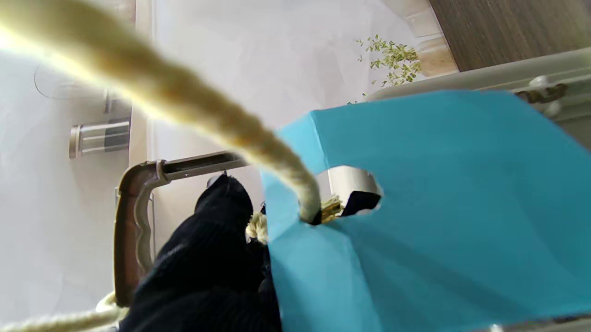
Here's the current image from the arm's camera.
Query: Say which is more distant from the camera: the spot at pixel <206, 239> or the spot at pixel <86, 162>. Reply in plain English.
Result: In terms of distance to the camera, between the spot at pixel <206, 239> and the spot at pixel <86, 162> the larger belongs to the spot at pixel <86, 162>.
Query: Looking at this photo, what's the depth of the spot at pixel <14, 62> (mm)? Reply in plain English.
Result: The camera is separated from the spot at pixel <14, 62> by 440 mm.
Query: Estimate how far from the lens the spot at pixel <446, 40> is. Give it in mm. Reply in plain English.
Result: The photo places the spot at pixel <446, 40> at a depth of 422 mm.
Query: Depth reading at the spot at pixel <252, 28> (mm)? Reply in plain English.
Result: The spot at pixel <252, 28> lies at roughly 452 mm from the camera.
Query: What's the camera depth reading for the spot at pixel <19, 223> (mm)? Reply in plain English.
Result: The photo places the spot at pixel <19, 223> at a depth of 385 mm.
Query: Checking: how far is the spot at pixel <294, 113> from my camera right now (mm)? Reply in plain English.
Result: The spot at pixel <294, 113> sits 421 mm from the camera.
